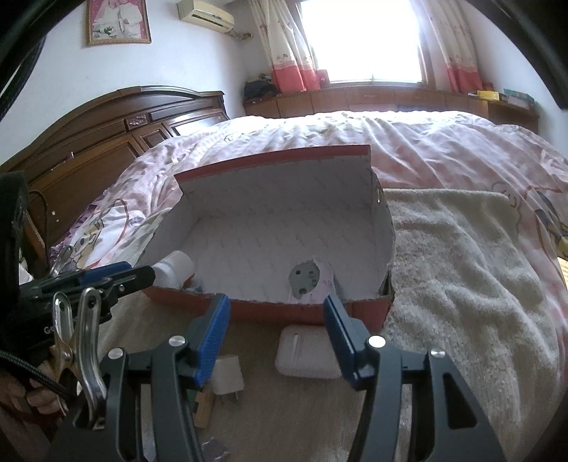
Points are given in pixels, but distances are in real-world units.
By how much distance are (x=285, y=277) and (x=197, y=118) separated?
1681 mm

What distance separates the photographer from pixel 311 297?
185mm

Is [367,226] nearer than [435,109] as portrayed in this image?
Yes

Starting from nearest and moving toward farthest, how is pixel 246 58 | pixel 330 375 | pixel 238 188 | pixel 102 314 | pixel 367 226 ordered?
pixel 102 314
pixel 330 375
pixel 367 226
pixel 238 188
pixel 246 58

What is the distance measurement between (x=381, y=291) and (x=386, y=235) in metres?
0.070

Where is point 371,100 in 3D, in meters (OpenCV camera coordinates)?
(0.991, -1.455, 1.712)

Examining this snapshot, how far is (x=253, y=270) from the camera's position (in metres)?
0.240

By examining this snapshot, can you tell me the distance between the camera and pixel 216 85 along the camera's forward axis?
64.86 inches

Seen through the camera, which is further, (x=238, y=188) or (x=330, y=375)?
(x=238, y=188)

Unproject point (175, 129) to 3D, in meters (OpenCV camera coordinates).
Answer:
(-0.667, -0.766, 1.214)

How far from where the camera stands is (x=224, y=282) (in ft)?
0.782

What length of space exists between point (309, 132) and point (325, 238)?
1.254 feet

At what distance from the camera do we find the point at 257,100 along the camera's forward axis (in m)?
2.064

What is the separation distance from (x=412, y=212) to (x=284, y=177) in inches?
6.70

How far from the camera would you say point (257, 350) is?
0.175 m

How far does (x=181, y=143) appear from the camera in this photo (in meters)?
0.745

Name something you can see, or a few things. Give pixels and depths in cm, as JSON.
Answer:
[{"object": "earbud case", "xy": [307, 355], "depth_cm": 14.3}]

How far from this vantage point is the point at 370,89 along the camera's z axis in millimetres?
1639
